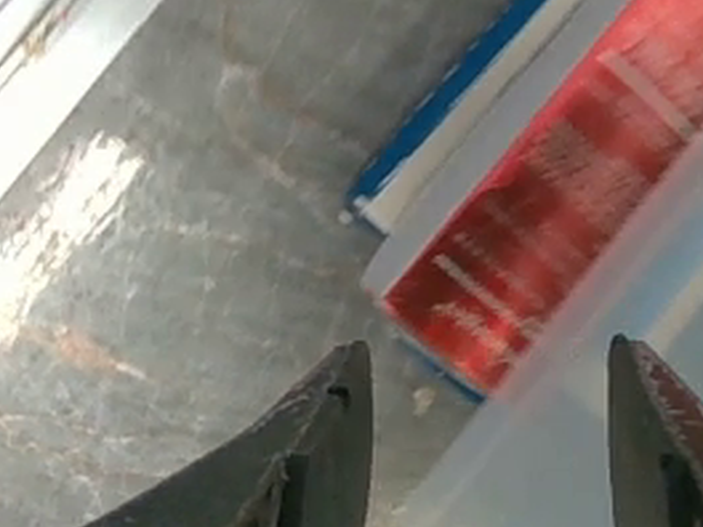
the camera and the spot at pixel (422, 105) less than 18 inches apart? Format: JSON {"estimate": true}
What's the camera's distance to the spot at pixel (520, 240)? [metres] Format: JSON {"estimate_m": 0.289}
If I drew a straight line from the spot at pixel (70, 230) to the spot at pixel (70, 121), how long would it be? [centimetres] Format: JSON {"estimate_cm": 3.4}
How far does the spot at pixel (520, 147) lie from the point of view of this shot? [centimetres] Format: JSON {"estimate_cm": 28.9}
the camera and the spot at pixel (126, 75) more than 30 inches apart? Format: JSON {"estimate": false}
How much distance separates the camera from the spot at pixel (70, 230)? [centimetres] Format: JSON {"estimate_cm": 34.2}
